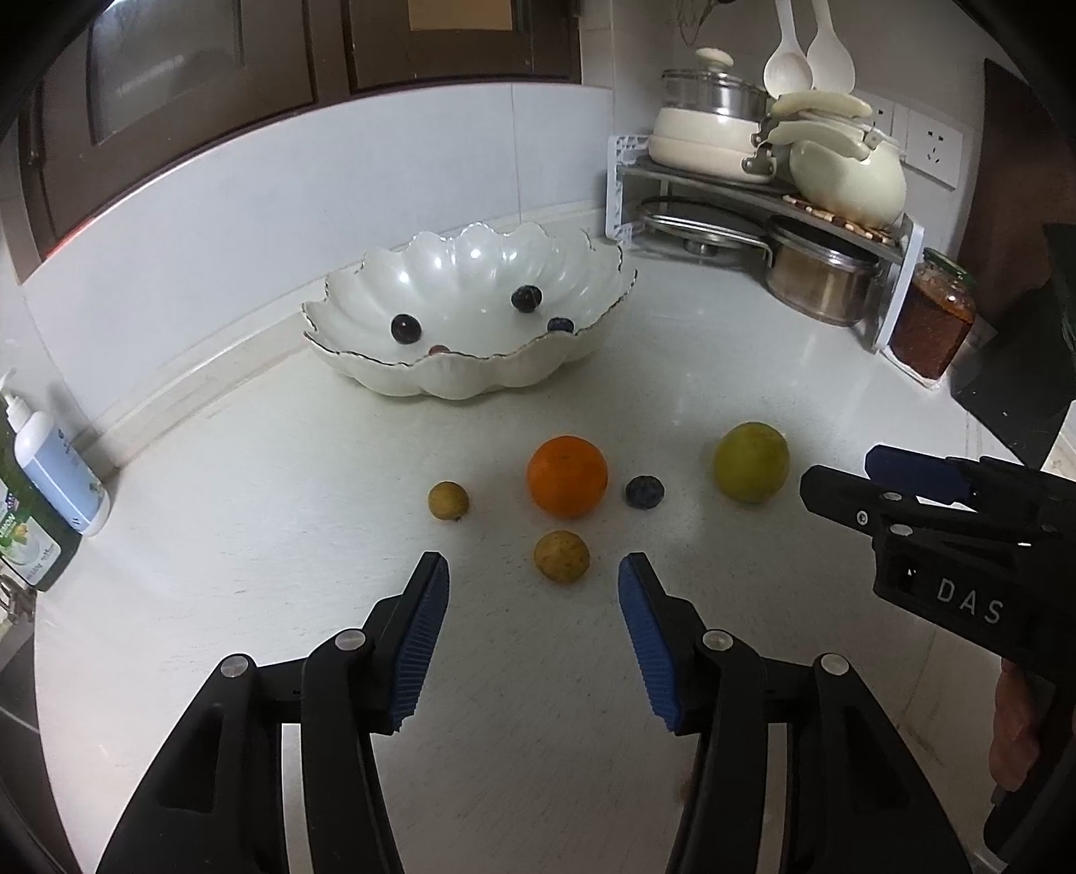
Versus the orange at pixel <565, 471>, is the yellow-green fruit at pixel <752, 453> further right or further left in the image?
Right.

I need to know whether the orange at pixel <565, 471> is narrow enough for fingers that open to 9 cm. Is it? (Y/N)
Y.

